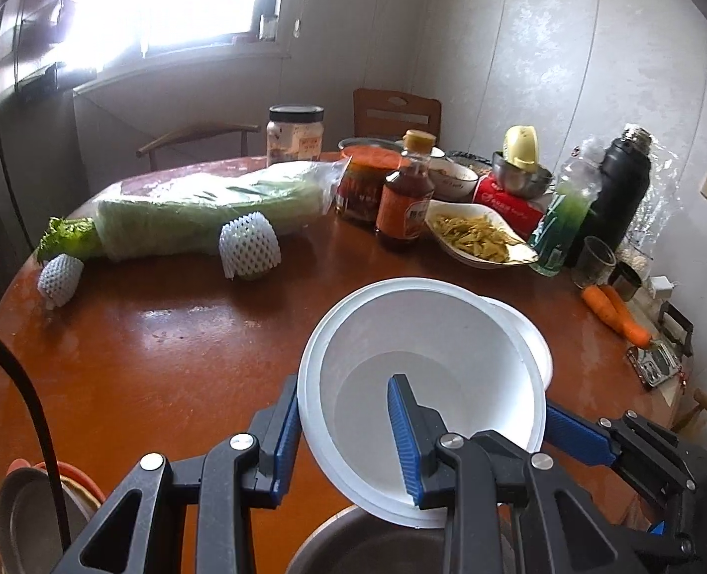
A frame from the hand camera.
Prompt: What's the distance from my viewpoint to the spot at pixel (483, 140)? In centimeters, please. Format: JSON
Response: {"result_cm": 103.6}

Prompt: What's the distance from my viewpoint to the spot at pixel (454, 364)? In centimeters, please. Format: JSON
Response: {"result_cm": 15.7}

Prompt: What's the distance from my viewpoint to the spot at pixel (366, 119)? In centimeters, please. Format: JSON
Response: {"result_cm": 109.9}

